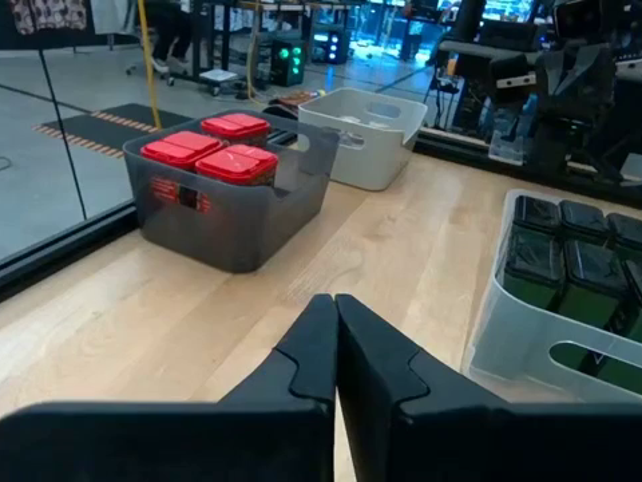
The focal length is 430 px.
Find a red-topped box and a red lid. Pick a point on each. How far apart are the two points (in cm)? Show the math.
Red-topped box: at (238, 127), depth ≈ 42.8 cm
Red lid: at (229, 166), depth ≈ 33.0 cm
Gap in the image plane ≈ 5.6 cm
Depth gap = 42.8 - 33.0 = 9.8 cm
Total distance = √(gap in the image plane² + depth gap²) = √(5.6² + 9.8²) = 11.3 cm
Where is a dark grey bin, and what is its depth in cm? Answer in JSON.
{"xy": [236, 234], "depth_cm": 34.0}
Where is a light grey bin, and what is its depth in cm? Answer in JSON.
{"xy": [375, 165], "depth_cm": 52.7}
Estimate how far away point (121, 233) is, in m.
0.393
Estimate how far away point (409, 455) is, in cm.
5.4
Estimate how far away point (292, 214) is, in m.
0.401
